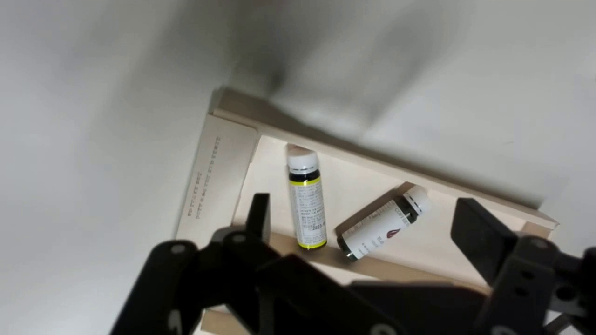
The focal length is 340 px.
### Could you check if the small bottle at (394, 217) is to the left or right of the white cap at (303, 161) in this image?
Right

### Is the small bottle at (394, 217) narrow enough to fit in a gripper that opens to 1 centimeter?
Nope

### Can you tell me if the white cap at (303, 161) is narrow enough for a gripper that opens to 5.6 centimeters?
Yep

### Vertically in the image, from the white cap at (303, 161) to the small bottle at (394, 217): up or down?
Down

